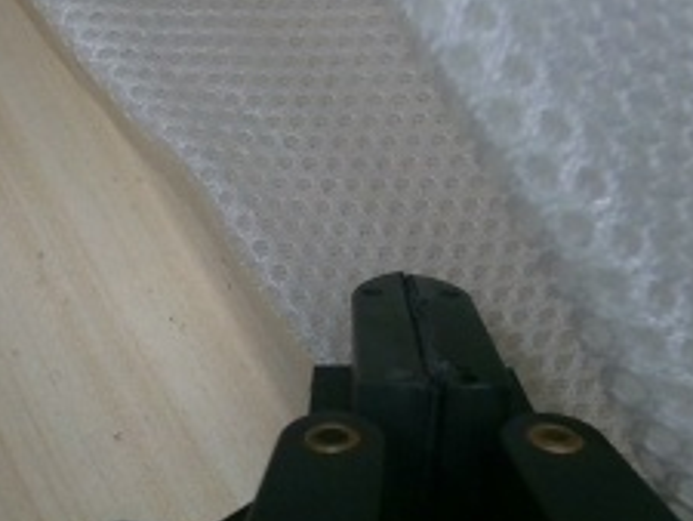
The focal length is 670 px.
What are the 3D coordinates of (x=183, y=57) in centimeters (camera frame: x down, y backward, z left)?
(-3.7, -12.6, 3.0)

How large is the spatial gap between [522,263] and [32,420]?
8.6 centimetres

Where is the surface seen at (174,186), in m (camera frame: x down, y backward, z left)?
(-0.013, -0.123, 0.031)

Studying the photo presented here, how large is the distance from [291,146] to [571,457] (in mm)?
78

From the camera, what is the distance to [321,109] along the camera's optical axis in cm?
12.2

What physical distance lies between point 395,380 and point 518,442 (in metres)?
0.014

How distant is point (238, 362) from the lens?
11.5cm

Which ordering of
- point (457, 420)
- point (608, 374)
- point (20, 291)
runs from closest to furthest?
point (457, 420)
point (608, 374)
point (20, 291)

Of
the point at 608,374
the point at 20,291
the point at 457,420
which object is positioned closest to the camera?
the point at 457,420

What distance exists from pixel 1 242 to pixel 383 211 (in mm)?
69

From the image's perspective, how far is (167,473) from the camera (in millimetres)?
111

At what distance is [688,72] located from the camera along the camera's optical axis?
117 millimetres

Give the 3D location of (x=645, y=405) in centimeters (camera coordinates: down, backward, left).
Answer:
(2.1, -9.5, -4.3)

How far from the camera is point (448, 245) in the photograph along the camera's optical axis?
0.106 m

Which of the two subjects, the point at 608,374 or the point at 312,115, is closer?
the point at 608,374

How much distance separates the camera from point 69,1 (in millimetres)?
131

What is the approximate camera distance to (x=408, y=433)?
0.224ft

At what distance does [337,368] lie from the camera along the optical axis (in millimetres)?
82

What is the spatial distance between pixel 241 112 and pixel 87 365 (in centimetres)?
5.2

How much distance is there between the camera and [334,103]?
0.400 ft

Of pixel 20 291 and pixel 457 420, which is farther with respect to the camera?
pixel 20 291

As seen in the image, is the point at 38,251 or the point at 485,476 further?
the point at 38,251
